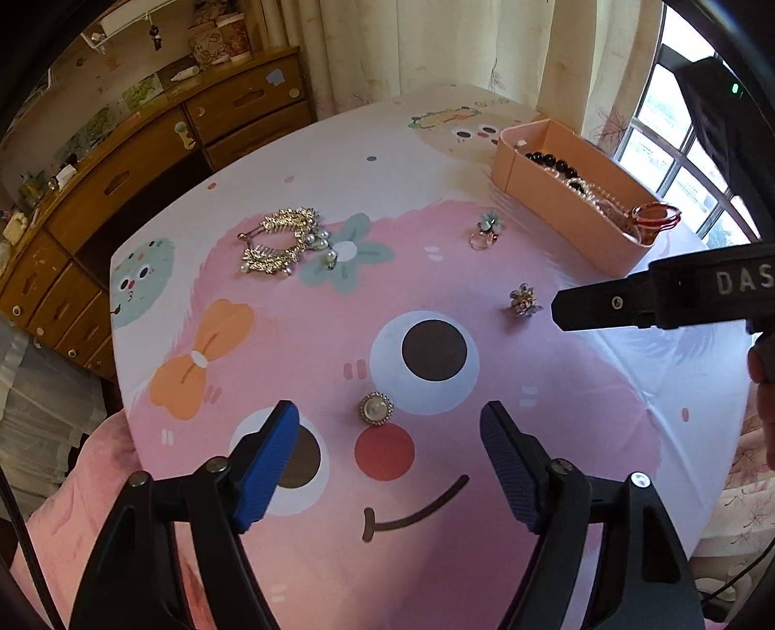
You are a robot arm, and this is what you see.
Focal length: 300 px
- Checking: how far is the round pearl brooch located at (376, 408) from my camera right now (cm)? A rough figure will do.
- I'd estimate 17 cm.
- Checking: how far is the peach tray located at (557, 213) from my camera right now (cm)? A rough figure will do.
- I'd estimate 22 cm.
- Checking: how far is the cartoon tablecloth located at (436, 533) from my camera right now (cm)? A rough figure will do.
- I'd estimate 14 cm.
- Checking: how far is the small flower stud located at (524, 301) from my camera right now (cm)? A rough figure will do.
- I'd estimate 18 cm.
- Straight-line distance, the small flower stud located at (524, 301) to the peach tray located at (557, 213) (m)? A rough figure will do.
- The distance is about 0.10 m.
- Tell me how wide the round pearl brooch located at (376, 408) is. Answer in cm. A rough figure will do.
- My estimate is 2 cm.
